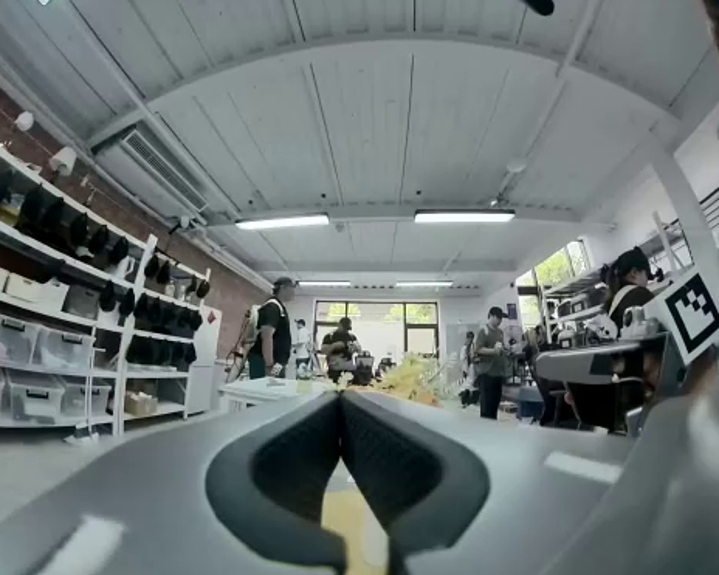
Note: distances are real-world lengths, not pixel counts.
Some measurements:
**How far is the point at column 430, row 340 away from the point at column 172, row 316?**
4.74 meters

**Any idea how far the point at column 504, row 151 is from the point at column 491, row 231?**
Somewhere around 1.77 meters.

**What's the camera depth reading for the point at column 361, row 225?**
Close to 3.58 meters.

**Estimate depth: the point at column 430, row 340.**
Roughly 5.06 meters.

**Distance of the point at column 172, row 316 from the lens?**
2.25 meters from the camera.

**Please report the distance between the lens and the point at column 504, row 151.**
2.04 meters, roughly.

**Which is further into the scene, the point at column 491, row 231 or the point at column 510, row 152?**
Farther: the point at column 491, row 231

